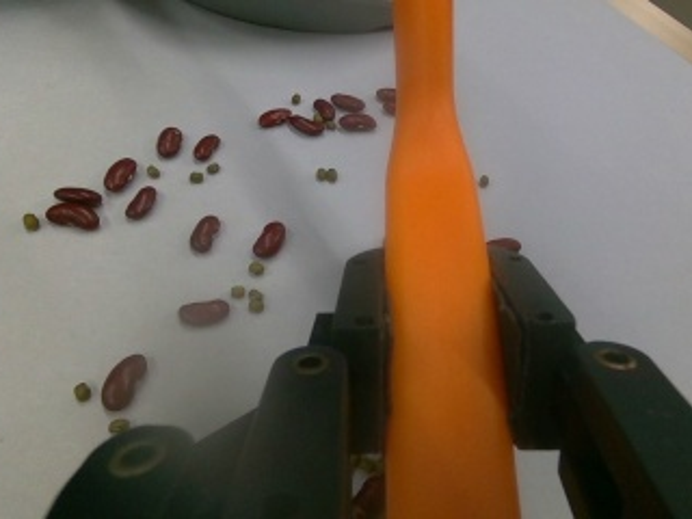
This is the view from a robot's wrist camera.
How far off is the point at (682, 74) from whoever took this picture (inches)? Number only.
11.2
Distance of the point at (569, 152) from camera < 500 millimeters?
yes
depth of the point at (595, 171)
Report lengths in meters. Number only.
0.223
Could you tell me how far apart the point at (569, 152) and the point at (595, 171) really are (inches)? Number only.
0.6
